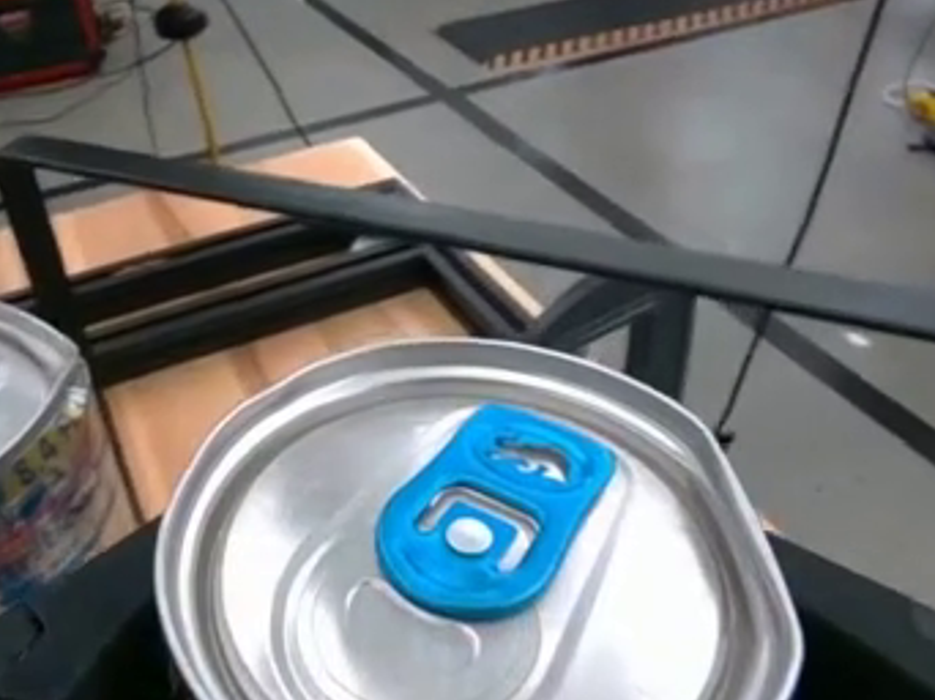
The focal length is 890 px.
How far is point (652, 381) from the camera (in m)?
0.401
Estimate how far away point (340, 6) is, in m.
3.434
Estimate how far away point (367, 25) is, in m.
3.219
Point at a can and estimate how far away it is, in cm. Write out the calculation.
Pixel: (482, 627)
Endpoints: (159, 601), (786, 595)
Span in pixels = sqrt((786 - 159)^2 + (601 - 595)^2) = 627 px
Real span: about 5.5 cm
Depth = focal length * real span / span in pixels = 890 * 5.5 / 627 = 7.8 cm
